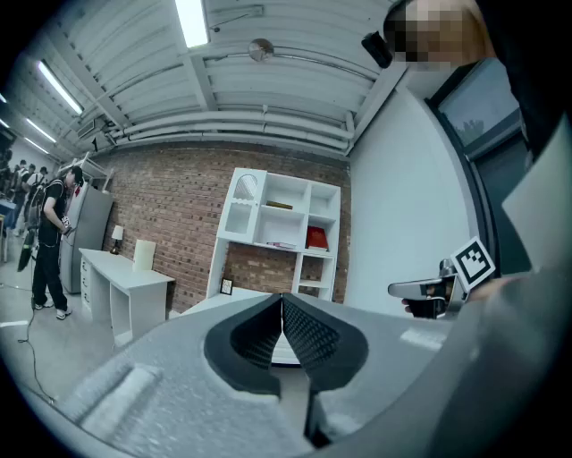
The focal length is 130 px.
[INFO] pixel 380,223 depth (from camera): 1.0 meters
[INFO] pixel 340,106 depth (from camera): 1.2 meters
[INFO] pixel 305,215 depth (from camera): 1.1 meters
[INFO] pixel 335,168 depth (from camera): 1.6 meters
[INFO] pixel 350,280 depth (from camera): 1.3 meters
[INFO] pixel 161,207 depth (from camera): 1.3 meters
[INFO] depth to pixel 173,156: 1.5 meters
